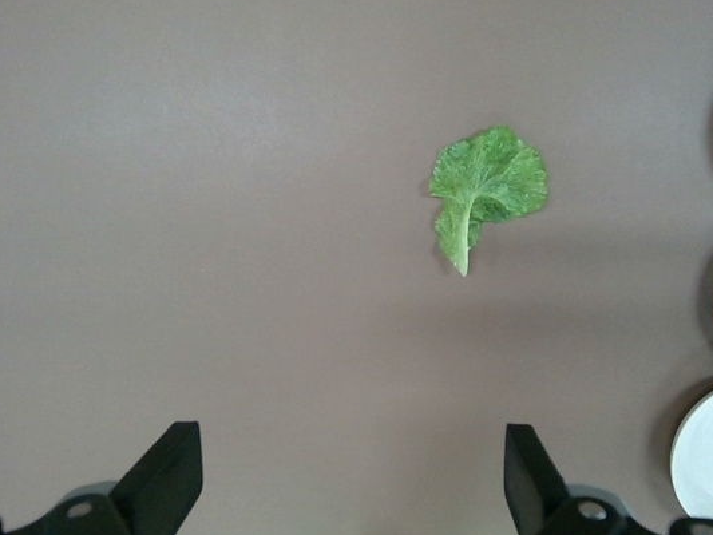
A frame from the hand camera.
From where the picture was taken, the point at (452, 460) is about 67 centimetres away.
The distance from the camera to the point at (395, 138) is 60 centimetres.
The z-distance from the camera to the point at (154, 360) is 66 centimetres.
Between the point at (333, 252) and the point at (395, 138), the distance is 15 centimetres.
